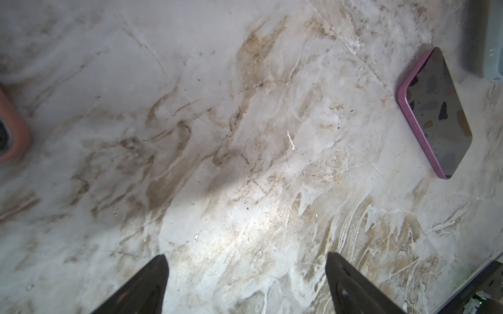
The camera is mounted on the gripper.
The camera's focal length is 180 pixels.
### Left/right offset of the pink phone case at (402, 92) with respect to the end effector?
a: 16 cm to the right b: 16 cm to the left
a

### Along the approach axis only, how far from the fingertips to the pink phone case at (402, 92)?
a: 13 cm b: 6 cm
a

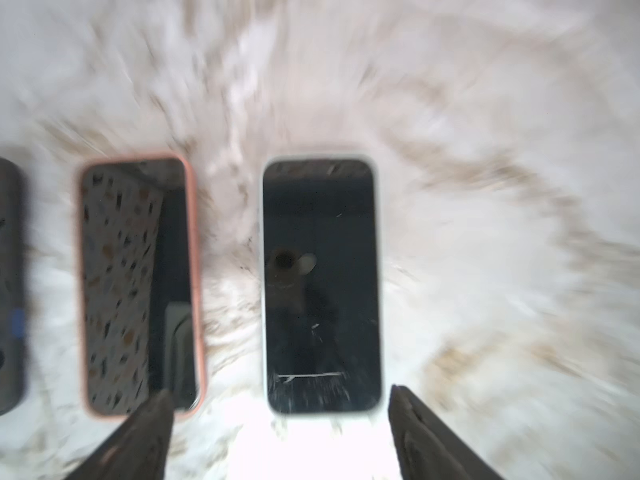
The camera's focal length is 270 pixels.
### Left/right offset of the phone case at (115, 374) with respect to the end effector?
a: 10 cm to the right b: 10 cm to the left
b

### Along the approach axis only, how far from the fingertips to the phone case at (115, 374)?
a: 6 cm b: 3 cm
a

